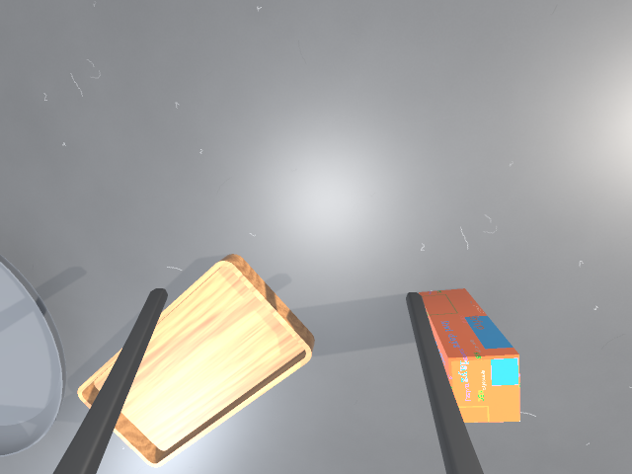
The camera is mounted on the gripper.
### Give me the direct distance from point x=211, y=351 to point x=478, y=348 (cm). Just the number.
15.1

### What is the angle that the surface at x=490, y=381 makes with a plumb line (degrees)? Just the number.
90

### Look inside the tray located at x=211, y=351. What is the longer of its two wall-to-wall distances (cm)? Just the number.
14.1

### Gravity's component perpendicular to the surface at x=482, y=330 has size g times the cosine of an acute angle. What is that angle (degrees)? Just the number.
90

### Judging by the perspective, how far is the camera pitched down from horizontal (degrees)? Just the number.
74

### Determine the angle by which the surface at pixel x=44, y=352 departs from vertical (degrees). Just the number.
90

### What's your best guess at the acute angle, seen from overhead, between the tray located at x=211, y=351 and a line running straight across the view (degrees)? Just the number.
42

